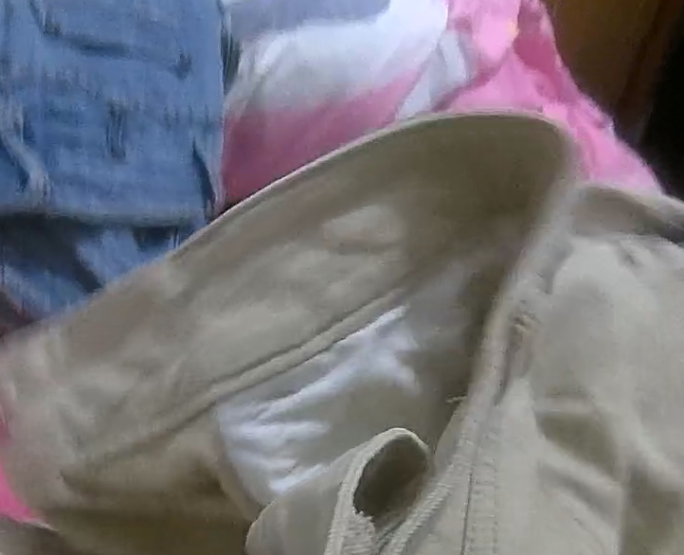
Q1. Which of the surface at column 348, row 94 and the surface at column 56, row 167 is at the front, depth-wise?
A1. The surface at column 56, row 167.

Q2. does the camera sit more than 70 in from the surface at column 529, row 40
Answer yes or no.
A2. No.

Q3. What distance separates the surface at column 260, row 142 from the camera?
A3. ~22.3 in.

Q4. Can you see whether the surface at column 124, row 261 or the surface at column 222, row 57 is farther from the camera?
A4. The surface at column 222, row 57.

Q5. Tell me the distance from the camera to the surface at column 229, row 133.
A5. ~21.6 in.

